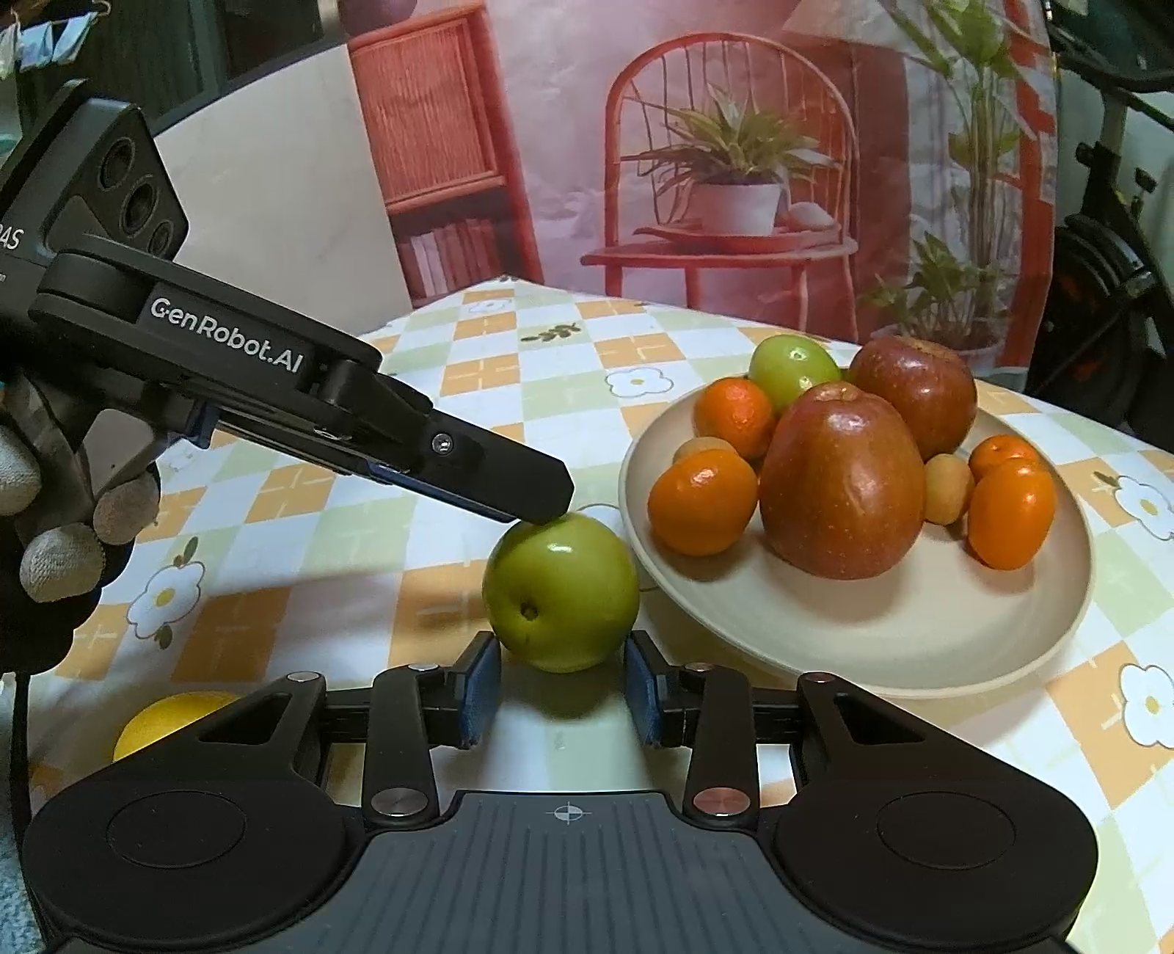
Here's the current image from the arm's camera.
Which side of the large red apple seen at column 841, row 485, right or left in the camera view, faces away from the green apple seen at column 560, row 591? right
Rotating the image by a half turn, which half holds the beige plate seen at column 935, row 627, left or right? left
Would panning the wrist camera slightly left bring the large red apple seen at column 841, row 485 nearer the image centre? no
